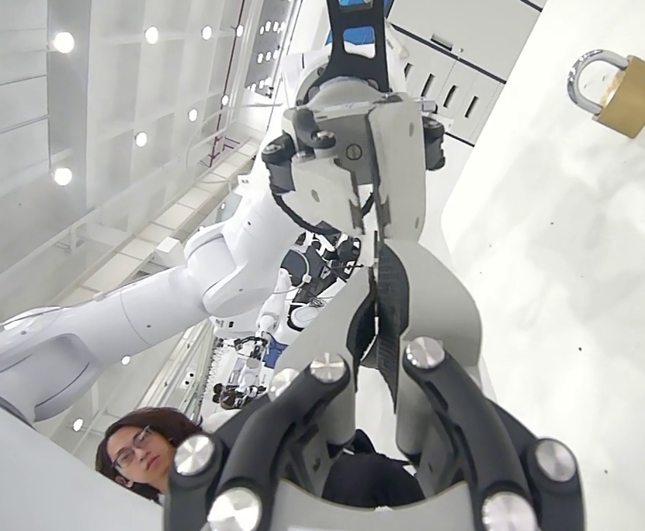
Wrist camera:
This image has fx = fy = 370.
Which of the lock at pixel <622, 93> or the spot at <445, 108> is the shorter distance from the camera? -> The lock at pixel <622, 93>, by the look of it.
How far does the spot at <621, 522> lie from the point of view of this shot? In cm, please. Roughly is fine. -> The spot at <621, 522> sits about 16 cm away.
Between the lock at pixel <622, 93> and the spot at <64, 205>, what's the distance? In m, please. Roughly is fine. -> Around 5.07 m, point to point.
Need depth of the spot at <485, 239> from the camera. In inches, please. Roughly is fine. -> Depth: 16 in.
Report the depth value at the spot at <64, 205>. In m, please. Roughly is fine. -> The depth is 4.22 m.
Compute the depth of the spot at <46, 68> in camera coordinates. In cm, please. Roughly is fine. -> It's about 332 cm away.
